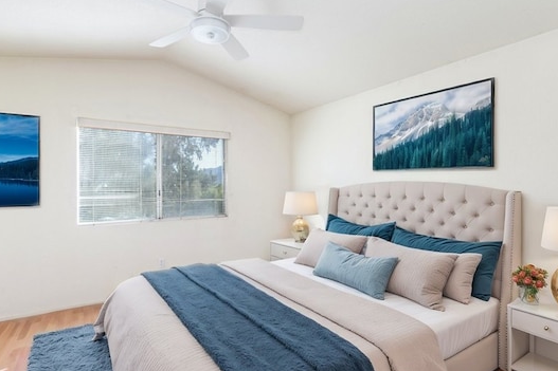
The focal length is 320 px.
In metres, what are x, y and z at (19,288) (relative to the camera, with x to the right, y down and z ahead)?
(-2.56, 1.01, 3.01)

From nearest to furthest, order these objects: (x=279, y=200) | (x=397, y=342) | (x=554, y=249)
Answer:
(x=397, y=342)
(x=554, y=249)
(x=279, y=200)

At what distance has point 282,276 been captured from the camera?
103 inches

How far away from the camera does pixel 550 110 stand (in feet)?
7.60

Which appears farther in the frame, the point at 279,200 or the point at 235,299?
the point at 279,200

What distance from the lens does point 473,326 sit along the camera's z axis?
2114mm

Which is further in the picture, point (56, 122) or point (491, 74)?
point (56, 122)

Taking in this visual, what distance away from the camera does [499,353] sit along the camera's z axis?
2311 mm

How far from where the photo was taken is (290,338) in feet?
5.18

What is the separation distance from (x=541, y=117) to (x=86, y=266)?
4265 mm

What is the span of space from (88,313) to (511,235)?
380 centimetres

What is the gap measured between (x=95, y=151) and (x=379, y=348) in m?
3.33

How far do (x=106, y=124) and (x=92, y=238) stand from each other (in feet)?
4.14

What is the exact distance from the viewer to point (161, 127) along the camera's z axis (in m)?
3.75

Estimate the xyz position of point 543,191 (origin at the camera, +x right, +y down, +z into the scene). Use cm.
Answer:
(184, 4, 234)

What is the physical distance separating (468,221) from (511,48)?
134 centimetres

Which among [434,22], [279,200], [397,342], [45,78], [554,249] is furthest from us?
[279,200]

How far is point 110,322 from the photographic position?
7.33 ft

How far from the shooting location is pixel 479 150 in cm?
266

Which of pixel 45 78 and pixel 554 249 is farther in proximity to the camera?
pixel 45 78

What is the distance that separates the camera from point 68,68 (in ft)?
10.6

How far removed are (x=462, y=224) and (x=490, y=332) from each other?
0.79 meters

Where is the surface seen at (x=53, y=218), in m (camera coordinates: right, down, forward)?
(-2.33, 0.34, 3.17)
